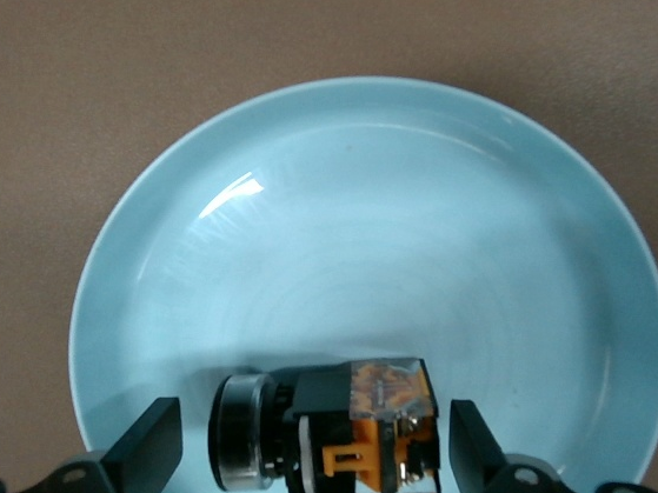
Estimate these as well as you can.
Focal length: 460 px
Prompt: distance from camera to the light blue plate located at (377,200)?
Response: 0.140 m.

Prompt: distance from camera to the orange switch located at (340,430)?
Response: 0.127 m.

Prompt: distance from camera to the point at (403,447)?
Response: 0.126 m.

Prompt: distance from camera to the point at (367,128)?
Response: 0.133 m.

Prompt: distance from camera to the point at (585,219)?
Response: 0.132 m.

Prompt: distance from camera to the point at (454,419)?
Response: 0.141 m.

